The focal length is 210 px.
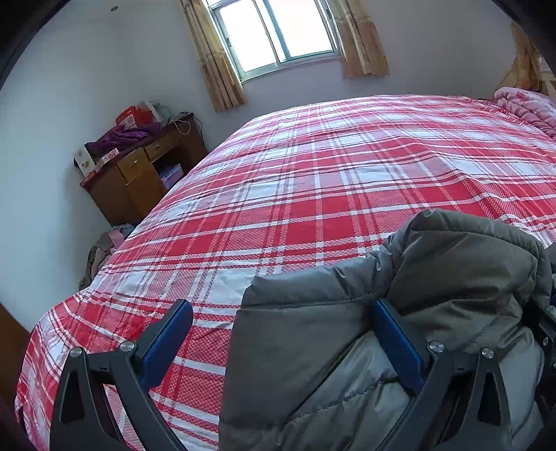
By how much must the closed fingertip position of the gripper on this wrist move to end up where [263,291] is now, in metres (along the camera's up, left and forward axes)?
(0.010, 0.007, -0.032)

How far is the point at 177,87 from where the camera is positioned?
161.7cm

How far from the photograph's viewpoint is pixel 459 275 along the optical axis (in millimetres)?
79

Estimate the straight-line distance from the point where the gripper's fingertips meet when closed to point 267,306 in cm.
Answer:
3.3

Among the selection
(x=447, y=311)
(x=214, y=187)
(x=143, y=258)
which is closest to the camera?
(x=447, y=311)

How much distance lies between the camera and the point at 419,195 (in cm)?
21.1

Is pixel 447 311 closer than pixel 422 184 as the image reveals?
Yes

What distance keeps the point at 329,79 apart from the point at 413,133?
162.8cm

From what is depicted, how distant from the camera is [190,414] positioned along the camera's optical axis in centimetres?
10.6

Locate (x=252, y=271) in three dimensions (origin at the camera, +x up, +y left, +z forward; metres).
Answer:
(-0.031, 0.026, 0.201)

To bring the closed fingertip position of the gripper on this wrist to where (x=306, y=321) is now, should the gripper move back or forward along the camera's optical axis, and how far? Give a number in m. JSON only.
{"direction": "back", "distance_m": 0.036}

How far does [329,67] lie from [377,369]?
6.786 ft

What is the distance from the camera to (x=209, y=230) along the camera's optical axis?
0.913 feet

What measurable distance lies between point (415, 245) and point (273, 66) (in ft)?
7.001

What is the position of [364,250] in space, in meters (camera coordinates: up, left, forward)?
(-0.010, -0.074, 0.180)

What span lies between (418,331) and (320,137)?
1.566 feet

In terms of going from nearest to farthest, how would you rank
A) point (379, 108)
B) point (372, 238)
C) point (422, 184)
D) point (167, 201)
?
point (372, 238), point (422, 184), point (167, 201), point (379, 108)

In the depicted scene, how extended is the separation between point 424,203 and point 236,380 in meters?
0.240

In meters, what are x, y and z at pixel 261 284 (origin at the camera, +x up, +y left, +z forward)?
(-0.021, 0.009, 0.099)

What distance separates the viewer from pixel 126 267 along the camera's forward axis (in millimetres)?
282

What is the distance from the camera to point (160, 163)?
1.623m

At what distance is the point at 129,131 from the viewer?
1.209 meters

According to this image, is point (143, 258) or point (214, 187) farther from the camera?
point (214, 187)

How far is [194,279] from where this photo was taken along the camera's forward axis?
0.211 meters

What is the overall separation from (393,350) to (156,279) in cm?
25.3

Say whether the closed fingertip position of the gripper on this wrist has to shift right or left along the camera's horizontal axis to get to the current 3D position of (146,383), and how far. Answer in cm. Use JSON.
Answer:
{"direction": "left", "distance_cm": 4.7}

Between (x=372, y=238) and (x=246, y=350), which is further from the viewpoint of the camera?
(x=372, y=238)
